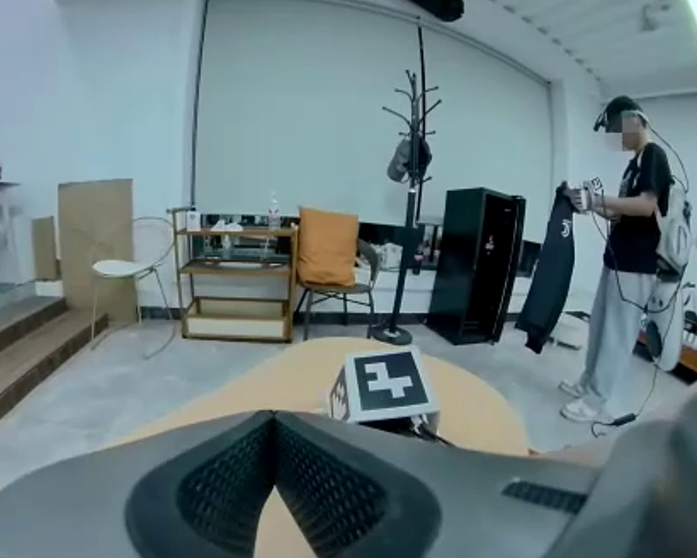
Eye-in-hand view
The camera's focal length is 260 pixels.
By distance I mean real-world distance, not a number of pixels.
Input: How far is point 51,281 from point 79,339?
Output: 700mm
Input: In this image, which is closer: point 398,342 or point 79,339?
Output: point 79,339
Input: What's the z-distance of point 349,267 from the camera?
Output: 1605mm
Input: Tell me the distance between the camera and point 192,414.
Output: 307mm
